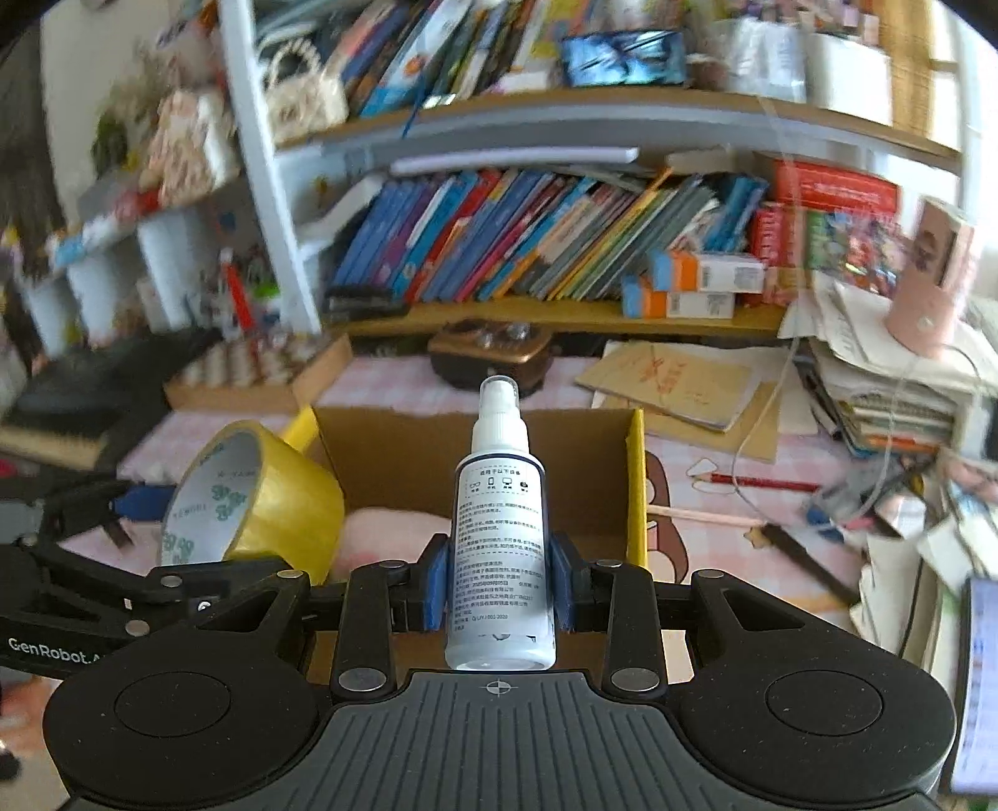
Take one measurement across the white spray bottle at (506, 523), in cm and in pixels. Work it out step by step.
Physical size ≈ 2.7 cm
Edges: (453, 523), (547, 523)
Size in the image = 547 − 453 = 94 px
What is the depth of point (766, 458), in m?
0.389
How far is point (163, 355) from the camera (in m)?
0.674
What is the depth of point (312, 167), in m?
0.634
